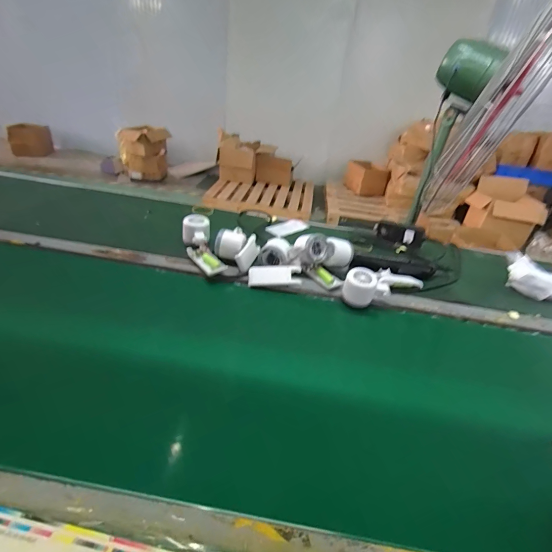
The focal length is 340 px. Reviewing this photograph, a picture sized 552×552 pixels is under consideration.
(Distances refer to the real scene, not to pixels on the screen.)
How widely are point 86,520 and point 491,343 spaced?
0.65 metres

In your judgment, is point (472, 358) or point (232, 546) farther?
point (472, 358)

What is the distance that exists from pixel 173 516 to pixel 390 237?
77.7 centimetres

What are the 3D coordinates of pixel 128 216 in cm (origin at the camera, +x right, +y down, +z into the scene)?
(-37.3, -14.9, 85.0)

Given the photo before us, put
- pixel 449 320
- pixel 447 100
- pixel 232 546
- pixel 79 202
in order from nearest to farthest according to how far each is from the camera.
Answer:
pixel 232 546, pixel 449 320, pixel 79 202, pixel 447 100

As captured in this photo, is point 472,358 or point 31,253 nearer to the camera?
point 472,358

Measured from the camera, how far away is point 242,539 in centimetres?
29.8

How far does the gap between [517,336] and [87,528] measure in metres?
0.72

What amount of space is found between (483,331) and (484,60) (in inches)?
31.60

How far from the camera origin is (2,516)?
11.45 inches

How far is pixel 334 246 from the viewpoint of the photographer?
0.71 m

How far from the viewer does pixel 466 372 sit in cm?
55.2

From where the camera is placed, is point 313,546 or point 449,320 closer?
point 313,546

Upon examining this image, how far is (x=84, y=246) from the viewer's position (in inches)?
27.21

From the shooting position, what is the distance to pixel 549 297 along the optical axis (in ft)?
2.38

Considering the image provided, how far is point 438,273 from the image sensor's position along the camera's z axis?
762 millimetres

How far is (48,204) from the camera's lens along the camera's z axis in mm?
863

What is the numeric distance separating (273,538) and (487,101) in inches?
46.62

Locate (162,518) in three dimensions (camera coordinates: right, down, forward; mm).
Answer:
(-103, 220, 306)

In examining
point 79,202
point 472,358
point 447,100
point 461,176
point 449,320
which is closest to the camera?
point 472,358

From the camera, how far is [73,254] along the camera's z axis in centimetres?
68.0

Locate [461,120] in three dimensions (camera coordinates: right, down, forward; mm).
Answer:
(588, -492, 1068)

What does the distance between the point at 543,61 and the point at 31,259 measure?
1.61 meters
